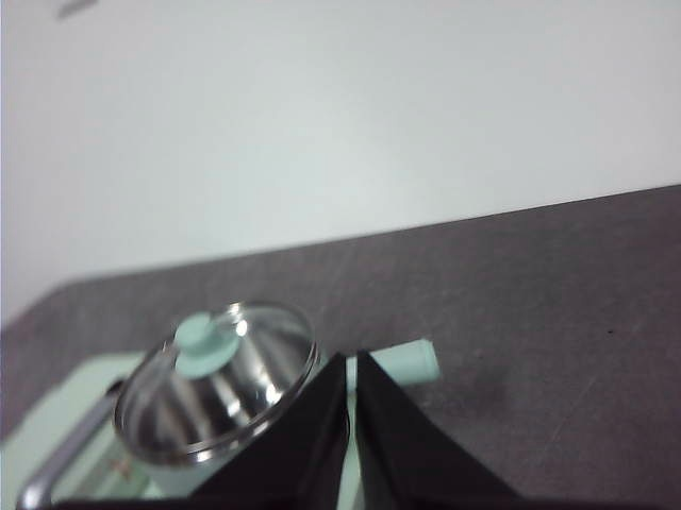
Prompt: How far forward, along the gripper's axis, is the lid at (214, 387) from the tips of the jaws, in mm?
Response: 187 millimeters

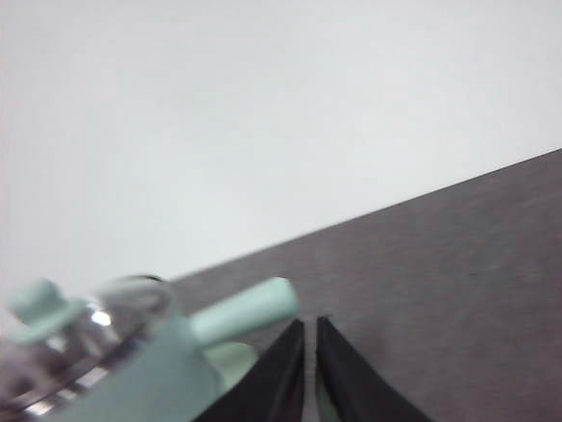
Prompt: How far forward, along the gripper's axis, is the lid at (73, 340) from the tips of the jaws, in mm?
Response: 146 millimeters

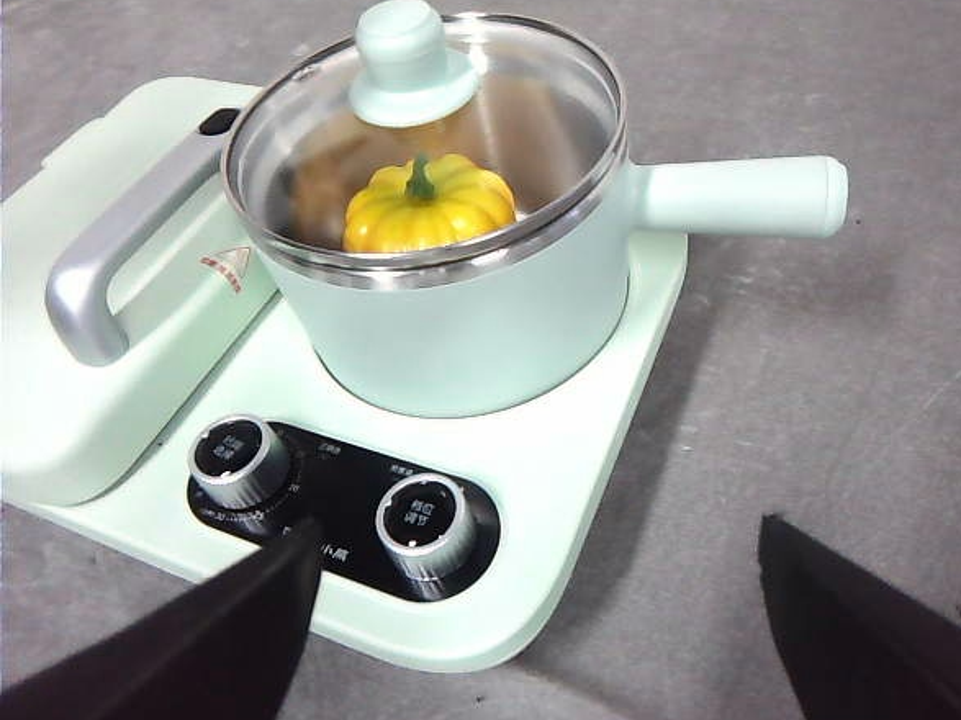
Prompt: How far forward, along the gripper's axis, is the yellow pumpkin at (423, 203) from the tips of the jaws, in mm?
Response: 214 millimeters

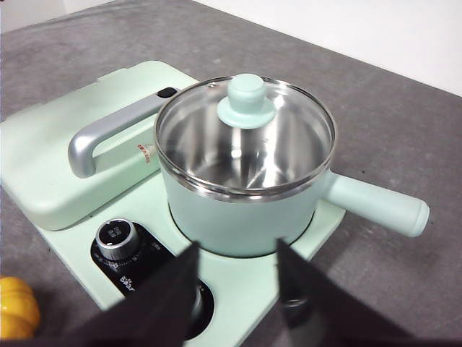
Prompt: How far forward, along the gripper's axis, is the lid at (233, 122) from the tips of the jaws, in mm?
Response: 155 millimeters

